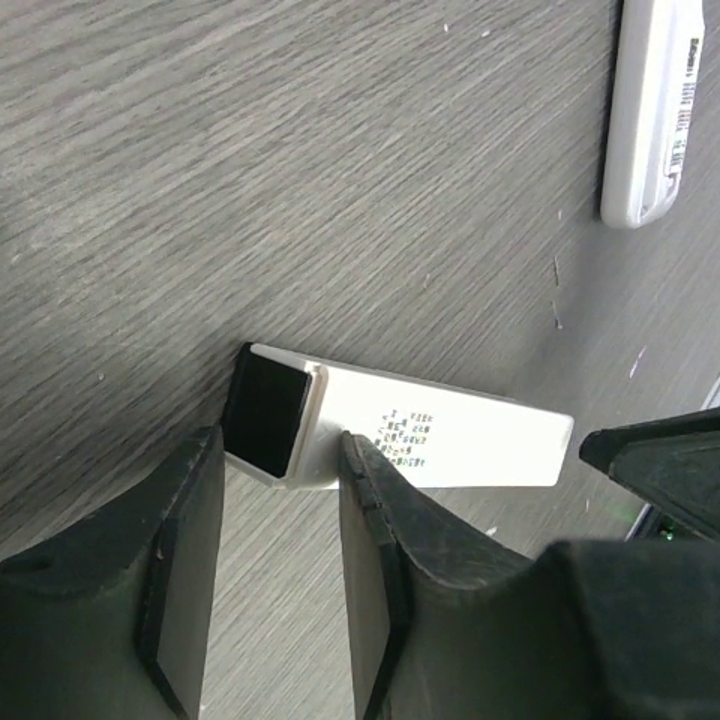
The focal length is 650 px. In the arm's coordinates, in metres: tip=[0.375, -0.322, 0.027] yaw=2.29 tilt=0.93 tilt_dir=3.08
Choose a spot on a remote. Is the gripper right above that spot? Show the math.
Remote: pixel (462, 441)
Spot straight below the gripper: (272, 441)
Offset right in the picture ≈ 0.068 m
Offset up in the picture ≈ -0.017 m
Picture right, in the arm's axes = (cos(yaw), sin(yaw)) = (cos(2.29), sin(2.29)) = (-0.659, 0.752)
Picture up, in the arm's axes = (-sin(yaw), cos(yaw)) = (-0.752, -0.659)
Move = offset right · picture right + offset up · picture up = 0.068 · (-0.659, 0.752) + (-0.017) · (-0.752, -0.659) = (-0.032, 0.062) m
Target = tip + move = (0.375, -0.322) + (-0.032, 0.062) = (0.343, -0.260) m
Distance to move = √((-0.032)² + 0.062²) = 0.070 m
Lined up (within 0.02 m)? 0.070 ≥ 0.02, so no
